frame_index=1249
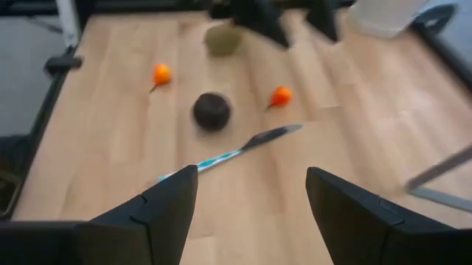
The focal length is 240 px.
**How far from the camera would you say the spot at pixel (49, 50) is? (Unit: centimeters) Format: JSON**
{"estimate_cm": 45.9}

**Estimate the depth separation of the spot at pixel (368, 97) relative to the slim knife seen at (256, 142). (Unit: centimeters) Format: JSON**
{"estimate_cm": 6.4}

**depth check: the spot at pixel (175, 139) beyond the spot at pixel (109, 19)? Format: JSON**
{"estimate": false}

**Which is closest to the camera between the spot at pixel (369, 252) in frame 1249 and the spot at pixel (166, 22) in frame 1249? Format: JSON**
{"estimate": "spot at pixel (369, 252) in frame 1249"}

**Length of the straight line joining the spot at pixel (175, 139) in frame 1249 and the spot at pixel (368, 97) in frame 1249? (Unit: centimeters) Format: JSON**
{"estimate_cm": 33.9}

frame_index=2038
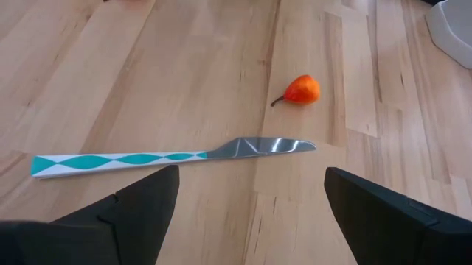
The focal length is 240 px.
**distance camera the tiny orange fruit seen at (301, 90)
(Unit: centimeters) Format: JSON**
{"estimate_cm": 23.3}

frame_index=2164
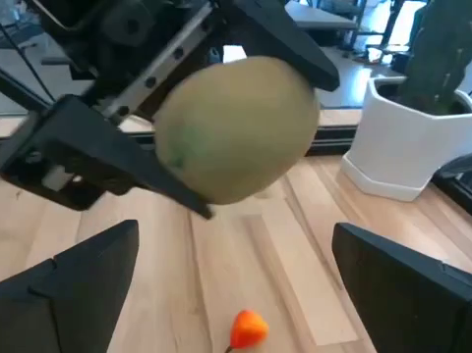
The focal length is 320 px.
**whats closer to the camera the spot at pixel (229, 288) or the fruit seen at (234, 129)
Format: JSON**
{"estimate": "fruit seen at (234, 129)"}

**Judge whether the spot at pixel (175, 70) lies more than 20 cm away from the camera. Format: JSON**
{"estimate": false}

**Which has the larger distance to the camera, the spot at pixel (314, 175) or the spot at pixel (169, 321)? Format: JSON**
{"estimate": "spot at pixel (314, 175)"}

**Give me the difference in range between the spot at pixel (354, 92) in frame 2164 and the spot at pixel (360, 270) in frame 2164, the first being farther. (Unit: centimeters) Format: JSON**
{"estimate_cm": 309.0}

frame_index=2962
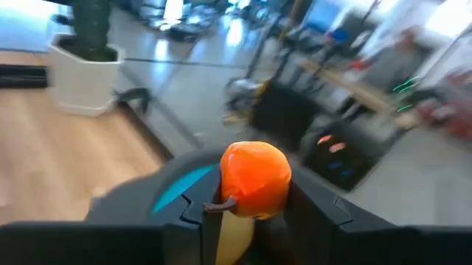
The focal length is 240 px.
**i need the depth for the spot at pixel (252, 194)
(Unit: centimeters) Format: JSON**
{"estimate_cm": 8.5}

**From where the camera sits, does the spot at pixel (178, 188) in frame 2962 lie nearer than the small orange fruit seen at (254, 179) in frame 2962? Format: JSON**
{"estimate": false}

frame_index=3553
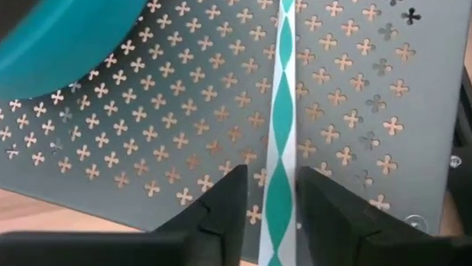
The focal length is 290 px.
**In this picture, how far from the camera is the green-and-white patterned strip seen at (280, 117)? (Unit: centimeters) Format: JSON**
{"estimate_cm": 12.0}

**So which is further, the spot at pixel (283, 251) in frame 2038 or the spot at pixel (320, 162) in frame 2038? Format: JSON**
{"estimate": "spot at pixel (320, 162) in frame 2038"}

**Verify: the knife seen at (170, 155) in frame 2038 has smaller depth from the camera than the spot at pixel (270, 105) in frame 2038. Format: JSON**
{"estimate": true}

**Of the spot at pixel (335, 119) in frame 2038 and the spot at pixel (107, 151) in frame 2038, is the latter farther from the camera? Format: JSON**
{"estimate": false}

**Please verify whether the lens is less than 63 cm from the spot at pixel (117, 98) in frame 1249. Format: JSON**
{"estimate": true}

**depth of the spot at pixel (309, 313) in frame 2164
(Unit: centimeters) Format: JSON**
{"estimate_cm": 31.6}

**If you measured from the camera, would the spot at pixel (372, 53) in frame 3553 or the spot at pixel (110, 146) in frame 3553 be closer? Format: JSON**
{"estimate": "spot at pixel (372, 53) in frame 3553"}

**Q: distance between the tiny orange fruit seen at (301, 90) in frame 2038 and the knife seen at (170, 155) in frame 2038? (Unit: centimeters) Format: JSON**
{"estimate_cm": 13.9}

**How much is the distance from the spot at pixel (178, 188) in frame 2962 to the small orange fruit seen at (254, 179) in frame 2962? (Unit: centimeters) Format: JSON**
{"estimate_cm": 11.0}

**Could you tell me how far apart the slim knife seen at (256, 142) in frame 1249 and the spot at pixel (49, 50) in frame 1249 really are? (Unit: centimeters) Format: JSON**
{"estimate_cm": 44.0}

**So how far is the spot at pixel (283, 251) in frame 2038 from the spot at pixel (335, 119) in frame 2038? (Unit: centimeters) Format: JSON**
{"estimate_cm": 14.8}

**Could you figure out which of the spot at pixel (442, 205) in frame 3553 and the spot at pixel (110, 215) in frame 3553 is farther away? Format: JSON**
{"estimate": "spot at pixel (110, 215) in frame 3553"}

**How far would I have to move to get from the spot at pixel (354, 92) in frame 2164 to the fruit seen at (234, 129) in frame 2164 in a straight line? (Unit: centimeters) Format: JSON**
{"estimate_cm": 338.1}

